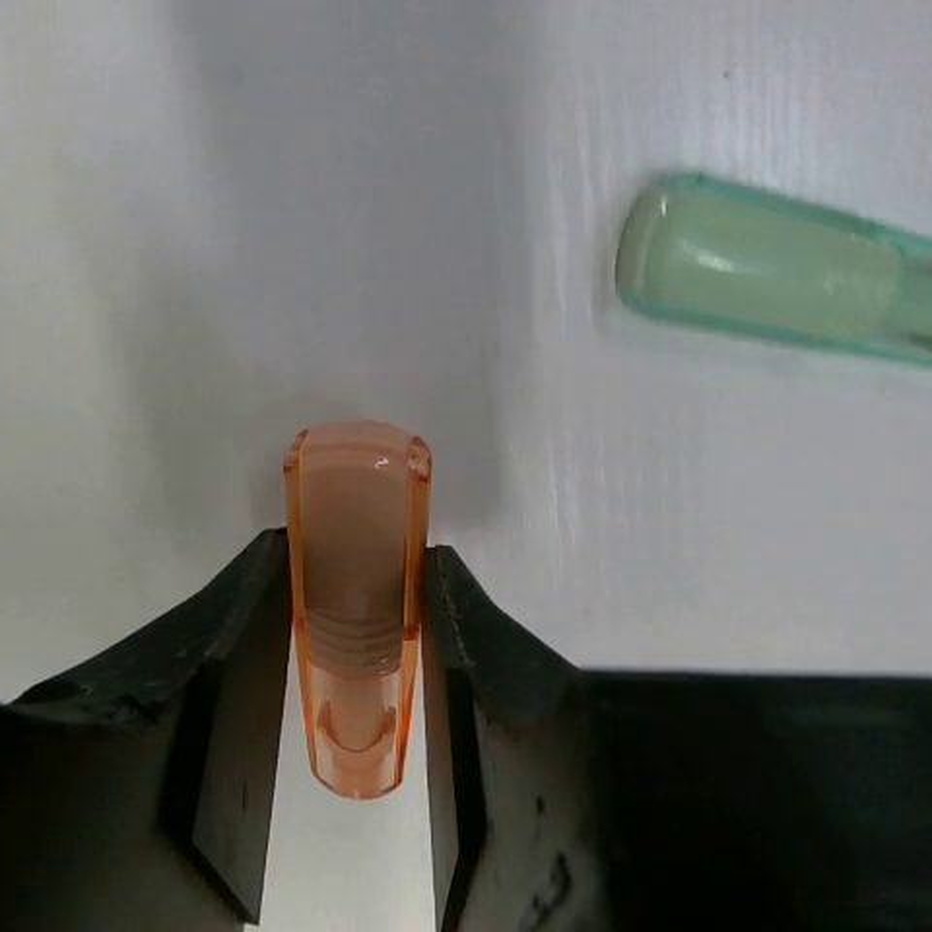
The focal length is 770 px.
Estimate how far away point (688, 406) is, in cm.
16.1
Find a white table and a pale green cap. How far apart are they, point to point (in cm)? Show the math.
White table: pixel (0, 292), depth ~ 14.9 cm
Pale green cap: pixel (816, 272), depth ~ 14.0 cm
Difference in the image plane ~ 15.6 cm
Depth difference = 14.9 - 14.0 = 0.9 cm
Straight-line distance = sqrt(difference in the image plane**2 + depth difference**2) = sqrt(15.6**2 + 0.9**2) = 15.6 cm
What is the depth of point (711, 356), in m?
0.16
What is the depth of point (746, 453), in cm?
16.5
